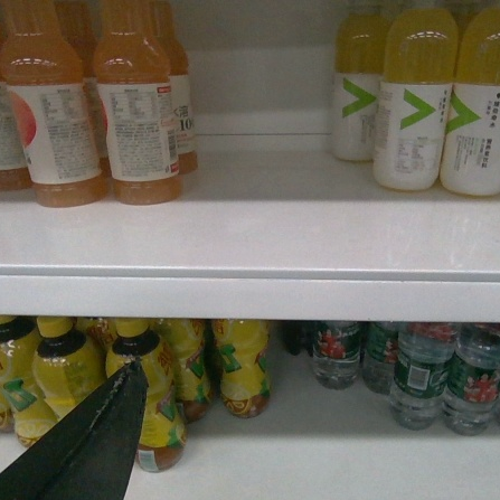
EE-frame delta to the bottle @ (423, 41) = Right 11 cm, then up 5 cm, then forward 36 cm.
